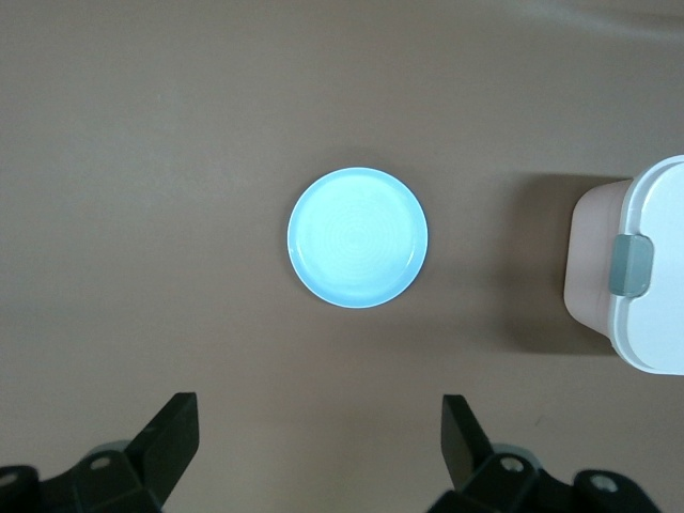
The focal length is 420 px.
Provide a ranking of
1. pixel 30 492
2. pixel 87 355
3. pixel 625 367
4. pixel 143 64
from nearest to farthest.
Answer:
pixel 30 492 < pixel 143 64 < pixel 87 355 < pixel 625 367

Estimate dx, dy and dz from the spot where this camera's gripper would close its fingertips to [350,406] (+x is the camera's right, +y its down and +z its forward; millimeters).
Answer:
(17, 145, 426)

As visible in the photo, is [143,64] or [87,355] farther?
[87,355]

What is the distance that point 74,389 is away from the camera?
56.2cm

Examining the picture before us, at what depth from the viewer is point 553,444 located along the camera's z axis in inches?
24.30

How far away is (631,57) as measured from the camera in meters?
0.565

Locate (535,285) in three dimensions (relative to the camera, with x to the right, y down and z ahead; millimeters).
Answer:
(272, 35, 590)

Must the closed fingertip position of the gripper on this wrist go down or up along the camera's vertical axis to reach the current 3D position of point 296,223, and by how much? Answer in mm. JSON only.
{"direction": "up", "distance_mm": 111}

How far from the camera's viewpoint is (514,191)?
22.59 inches

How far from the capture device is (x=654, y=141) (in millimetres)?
578

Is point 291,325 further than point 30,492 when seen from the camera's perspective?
Yes

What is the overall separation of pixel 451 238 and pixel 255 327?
0.973ft

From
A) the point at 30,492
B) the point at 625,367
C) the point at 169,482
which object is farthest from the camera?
the point at 625,367

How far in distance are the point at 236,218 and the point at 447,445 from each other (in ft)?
1.528

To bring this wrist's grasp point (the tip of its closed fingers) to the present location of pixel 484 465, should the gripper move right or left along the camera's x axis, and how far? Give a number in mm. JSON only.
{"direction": "right", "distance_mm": 47}

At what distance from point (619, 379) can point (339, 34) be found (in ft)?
2.084

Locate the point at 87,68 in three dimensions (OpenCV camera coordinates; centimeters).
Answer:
(-32.8, -24.4, 52.0)

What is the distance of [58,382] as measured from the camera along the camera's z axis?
22.01 inches

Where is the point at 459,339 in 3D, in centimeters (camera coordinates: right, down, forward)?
(16.2, 11.2, 59.1)

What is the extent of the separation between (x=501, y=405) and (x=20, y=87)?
775 mm

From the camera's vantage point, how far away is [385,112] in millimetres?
551

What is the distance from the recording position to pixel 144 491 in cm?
8.8

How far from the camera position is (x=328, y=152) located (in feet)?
1.810

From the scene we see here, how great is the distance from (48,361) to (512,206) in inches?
26.35

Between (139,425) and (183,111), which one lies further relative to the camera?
(139,425)

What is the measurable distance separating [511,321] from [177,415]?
546mm

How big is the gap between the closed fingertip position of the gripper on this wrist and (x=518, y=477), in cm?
8.4
